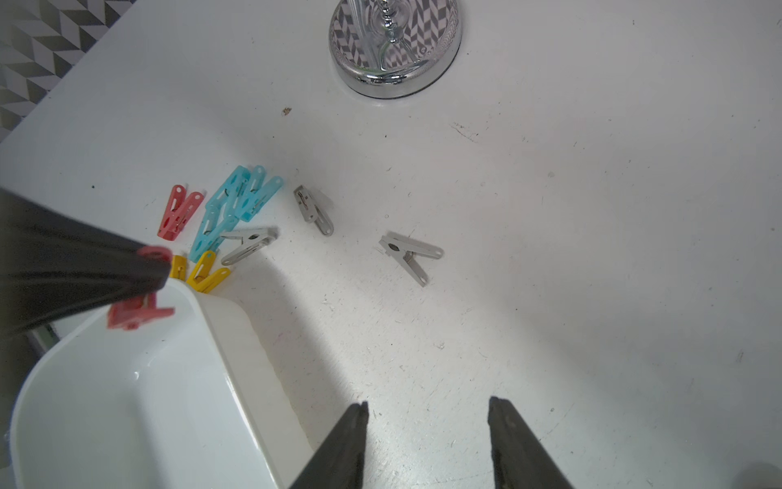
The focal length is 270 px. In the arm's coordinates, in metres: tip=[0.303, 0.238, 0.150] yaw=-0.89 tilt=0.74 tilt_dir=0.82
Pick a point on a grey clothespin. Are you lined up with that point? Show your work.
Grey clothespin: at (403, 250)
Spot straight below the gripper: (430, 365)
Offset right in the image ≈ -0.023 m
Offset up in the image ≈ 0.092 m
Image right, in the arm's axes = (cos(yaw), sin(yaw)) = (cos(-0.89), sin(-0.89)) = (0.629, -0.777)
Image up, in the arm's axes = (-sin(yaw), cos(yaw)) = (0.777, 0.629)
Move = offset right * image right + offset up * image up = -0.023 * (0.629, -0.777) + 0.092 * (0.777, 0.629) = (0.057, 0.076) m
Goal = tip + move = (0.303, 0.238) + (0.057, 0.076) = (0.360, 0.314) m
Length of the move = sqrt(0.057^2 + 0.076^2) = 0.095 m
Lined up (within 0.02 m)? 0.095 >= 0.02, so no
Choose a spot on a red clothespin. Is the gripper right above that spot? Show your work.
Red clothespin: at (180, 209)
Spot straight below the gripper: (430, 365)
Offset right in the image ≈ -0.264 m
Offset up in the image ≈ 0.139 m
Image right, in the arm's axes = (cos(yaw), sin(yaw)) = (cos(-0.89), sin(-0.89)) = (0.629, -0.777)
Image up, in the arm's axes = (-sin(yaw), cos(yaw)) = (0.777, 0.629)
Move = offset right * image right + offset up * image up = -0.264 * (0.629, -0.777) + 0.139 * (0.777, 0.629) = (-0.058, 0.293) m
Goal = tip + move = (0.303, 0.238) + (-0.058, 0.293) = (0.245, 0.531) m
Length of the move = sqrt((-0.058)^2 + 0.293^2) = 0.299 m
Lined up (within 0.02 m)? 0.299 >= 0.02, so no
